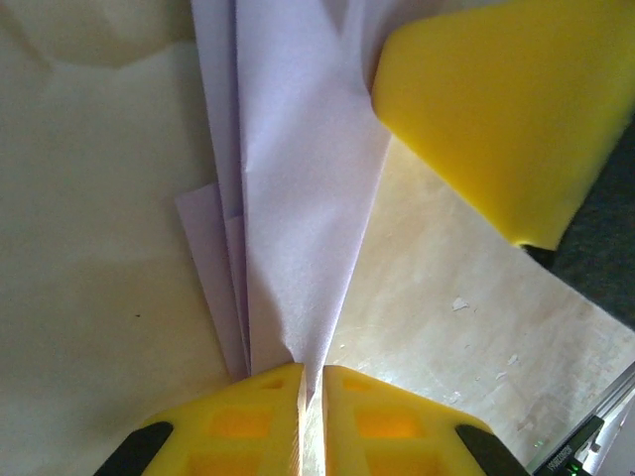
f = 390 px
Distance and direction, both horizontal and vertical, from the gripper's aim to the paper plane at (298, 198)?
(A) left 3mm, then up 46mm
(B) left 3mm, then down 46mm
A
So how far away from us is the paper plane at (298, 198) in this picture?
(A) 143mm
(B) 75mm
B
